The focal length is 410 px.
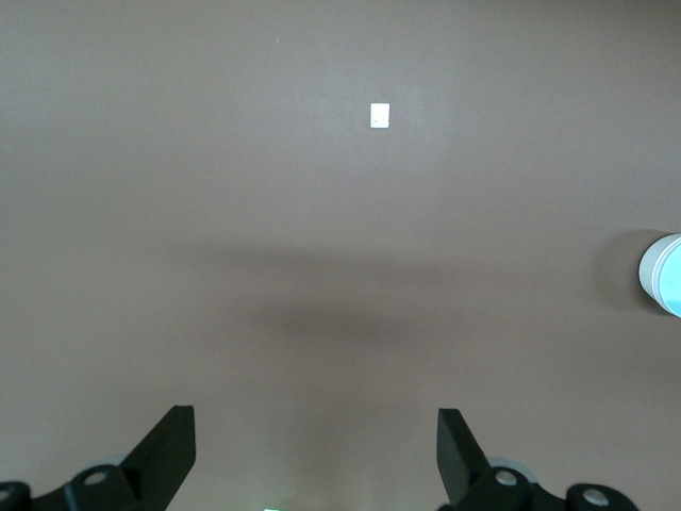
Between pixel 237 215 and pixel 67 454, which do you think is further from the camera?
pixel 67 454

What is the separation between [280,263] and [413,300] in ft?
0.655

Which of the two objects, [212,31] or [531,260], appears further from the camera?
[531,260]

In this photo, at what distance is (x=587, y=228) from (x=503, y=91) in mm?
223

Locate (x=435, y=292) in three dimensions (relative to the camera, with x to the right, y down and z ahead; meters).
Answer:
(0.133, 0.046, 0.597)

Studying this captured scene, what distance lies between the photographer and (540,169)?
1.819 feet

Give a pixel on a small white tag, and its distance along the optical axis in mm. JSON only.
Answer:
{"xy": [381, 116], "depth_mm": 543}

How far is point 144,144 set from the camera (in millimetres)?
557

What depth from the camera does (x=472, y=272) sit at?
0.589 metres

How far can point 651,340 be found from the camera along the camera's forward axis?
60.8cm

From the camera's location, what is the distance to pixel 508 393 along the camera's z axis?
0.632 m

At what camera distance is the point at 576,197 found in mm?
562

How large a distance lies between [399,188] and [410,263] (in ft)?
0.349

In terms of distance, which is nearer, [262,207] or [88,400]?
[262,207]

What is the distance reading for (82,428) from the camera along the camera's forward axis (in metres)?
0.663

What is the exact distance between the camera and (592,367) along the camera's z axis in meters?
0.620

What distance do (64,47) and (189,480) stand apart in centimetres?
67.0

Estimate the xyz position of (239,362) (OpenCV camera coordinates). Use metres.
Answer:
(-0.159, 0.156, 0.629)
